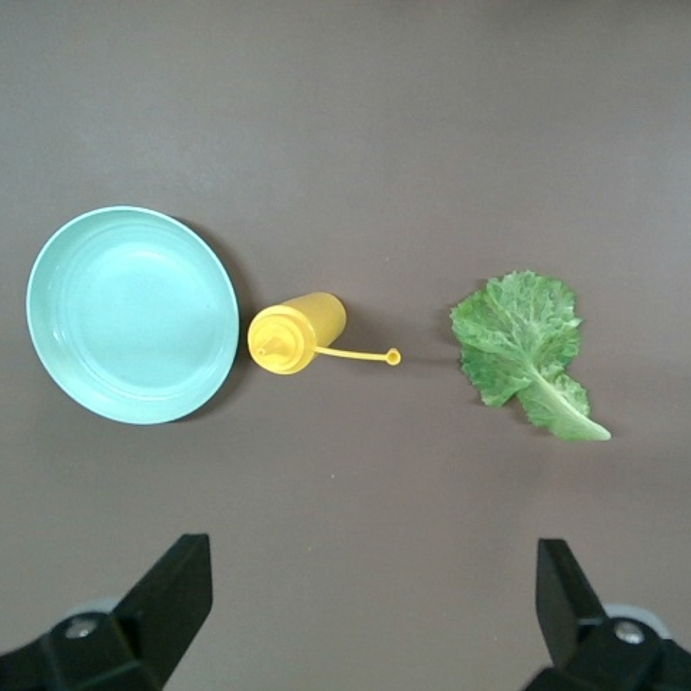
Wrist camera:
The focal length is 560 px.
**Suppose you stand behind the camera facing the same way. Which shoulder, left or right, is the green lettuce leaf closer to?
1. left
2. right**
2

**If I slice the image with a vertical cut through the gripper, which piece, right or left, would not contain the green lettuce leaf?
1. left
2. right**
1

